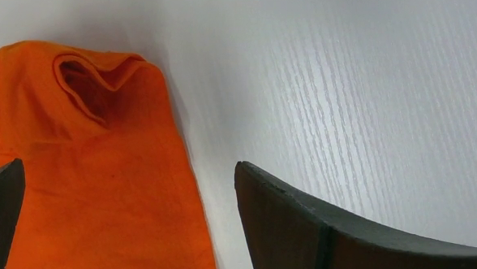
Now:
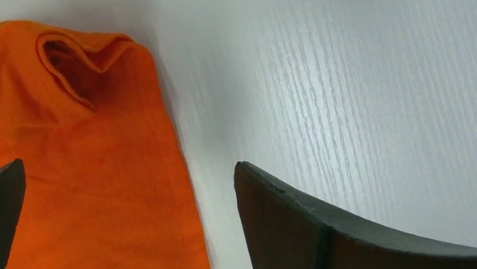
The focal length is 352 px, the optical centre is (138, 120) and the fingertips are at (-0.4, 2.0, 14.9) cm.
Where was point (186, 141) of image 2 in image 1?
[196, 157]
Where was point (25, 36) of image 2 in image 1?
[42, 56]
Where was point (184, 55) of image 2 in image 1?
[194, 74]
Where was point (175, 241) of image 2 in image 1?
[184, 256]
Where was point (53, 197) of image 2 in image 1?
[64, 211]
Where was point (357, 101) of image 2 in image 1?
[364, 120]
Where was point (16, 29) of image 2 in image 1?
[33, 49]
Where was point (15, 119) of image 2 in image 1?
[29, 135]
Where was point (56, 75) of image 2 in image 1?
[70, 94]
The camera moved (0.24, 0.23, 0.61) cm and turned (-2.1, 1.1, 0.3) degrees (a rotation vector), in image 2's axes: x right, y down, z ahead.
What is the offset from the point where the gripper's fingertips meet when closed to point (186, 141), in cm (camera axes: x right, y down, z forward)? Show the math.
Match in image 1: (196, 157)
Lens distortion: small
With the camera's turn undone = (196, 157) rotated by (2.1, -1.1, -0.3) degrees = (189, 144)
Shift in x = 189 - 186 = 3 px, too small to triangulate
Depth ~ 22.7 cm
Right of the camera = (x - centre x) * depth / focal length = (186 - 138) * 22.7 / 352 = 3.1 cm
Down from the camera = (y - centre y) * depth / focal length = (141 - 120) * 22.7 / 352 = 1.4 cm
Offset = (right, down, depth) - fingertips = (3.1, 1.4, 22.7) - (-0.4, 2.0, 14.9) = (3.5, -0.6, 7.8) cm
Between the fingers? no
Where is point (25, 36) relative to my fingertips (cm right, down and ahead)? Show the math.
Match in image 1: (42, 56)
Lens distortion: small
With the camera's turn undone = (42, 56) rotated by (2.1, -1.1, -0.3) degrees = (34, 43)
Shift in x = 34 - 25 = 9 px, too small to triangulate
Depth ~ 18.5 cm
Right of the camera = (x - centre x) * depth / focal length = (25 - 138) * 18.5 / 352 = -5.9 cm
Down from the camera = (y - centre y) * depth / focal length = (36 - 120) * 18.5 / 352 = -4.4 cm
Offset = (right, down, depth) - fingertips = (-5.9, -4.4, 18.5) - (-0.4, 2.0, 14.9) = (-5.5, -6.4, 3.6) cm
Between the fingers? no
